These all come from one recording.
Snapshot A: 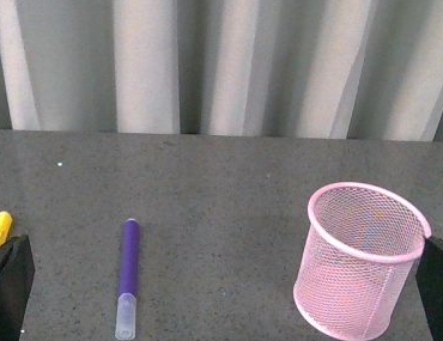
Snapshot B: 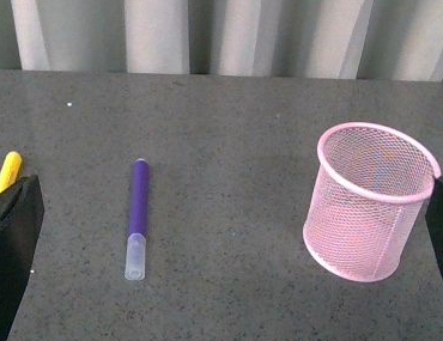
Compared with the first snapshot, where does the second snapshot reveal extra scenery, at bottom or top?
Bottom
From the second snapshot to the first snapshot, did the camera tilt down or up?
Up
